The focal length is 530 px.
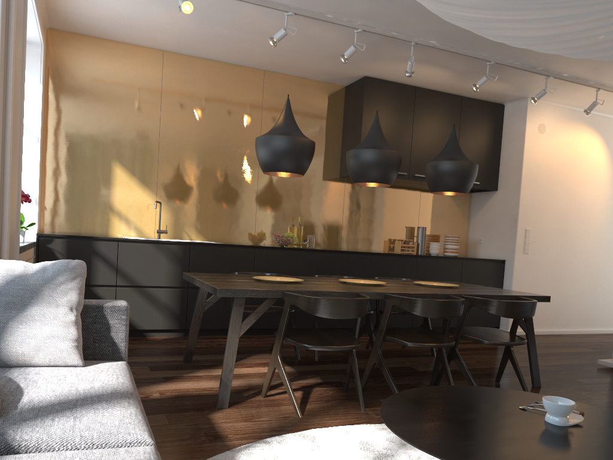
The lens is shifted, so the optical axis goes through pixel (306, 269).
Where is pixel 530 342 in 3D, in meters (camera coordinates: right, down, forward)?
(1.66, 0.54, 3.91)

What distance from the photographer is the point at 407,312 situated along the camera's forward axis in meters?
4.57

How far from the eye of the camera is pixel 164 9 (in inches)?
172

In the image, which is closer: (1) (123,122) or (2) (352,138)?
(1) (123,122)

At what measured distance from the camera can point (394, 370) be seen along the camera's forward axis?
4.15 meters

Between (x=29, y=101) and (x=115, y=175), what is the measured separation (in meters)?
1.01

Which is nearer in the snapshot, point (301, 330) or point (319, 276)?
point (301, 330)

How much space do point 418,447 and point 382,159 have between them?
8.75ft

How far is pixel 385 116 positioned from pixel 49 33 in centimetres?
343

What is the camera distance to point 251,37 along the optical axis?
484cm

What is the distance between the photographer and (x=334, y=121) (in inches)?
242

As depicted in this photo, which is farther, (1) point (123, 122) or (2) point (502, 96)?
(2) point (502, 96)

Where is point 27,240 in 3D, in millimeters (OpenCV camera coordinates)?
(-2410, -254, 4578)

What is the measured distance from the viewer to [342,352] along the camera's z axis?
185 inches

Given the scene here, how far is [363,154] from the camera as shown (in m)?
3.71

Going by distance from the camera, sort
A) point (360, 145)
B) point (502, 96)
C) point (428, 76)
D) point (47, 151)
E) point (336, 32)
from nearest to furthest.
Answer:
point (360, 145), point (336, 32), point (47, 151), point (428, 76), point (502, 96)

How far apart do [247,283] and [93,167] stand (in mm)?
2704

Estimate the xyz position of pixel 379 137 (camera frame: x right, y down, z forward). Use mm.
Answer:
(528, -952, 3809)

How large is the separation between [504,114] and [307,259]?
10.6ft

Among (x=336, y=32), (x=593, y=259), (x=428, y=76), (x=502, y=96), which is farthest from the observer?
(x=593, y=259)

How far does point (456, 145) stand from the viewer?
4.10 meters

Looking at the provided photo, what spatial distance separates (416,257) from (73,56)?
402cm

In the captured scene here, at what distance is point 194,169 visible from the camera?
5.55 meters
